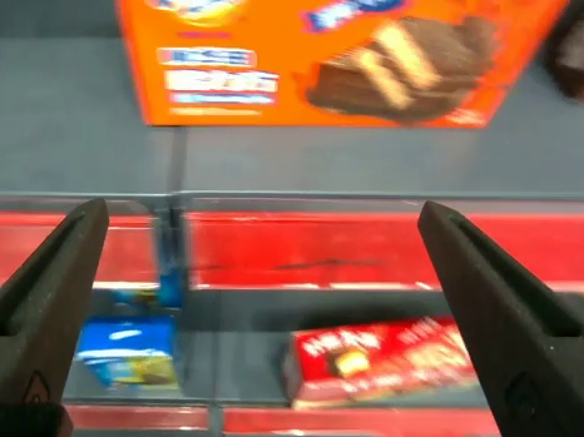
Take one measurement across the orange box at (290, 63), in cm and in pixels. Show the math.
True size: about 18.1 cm
Edges: (132, 63), (526, 63)
Apparent size = 526 - 132 = 394 px
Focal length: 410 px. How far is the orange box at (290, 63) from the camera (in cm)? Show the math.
Distance from the camera = focal length * true size / apparent size = 410 * 18.1 / 394 = 18.8 cm
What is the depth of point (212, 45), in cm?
18.2
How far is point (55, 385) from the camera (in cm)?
8.3
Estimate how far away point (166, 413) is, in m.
0.52
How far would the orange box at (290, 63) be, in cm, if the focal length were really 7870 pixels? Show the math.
Distance from the camera = focal length * true size / apparent size = 7870 * 18.1 / 394 = 361.5 cm
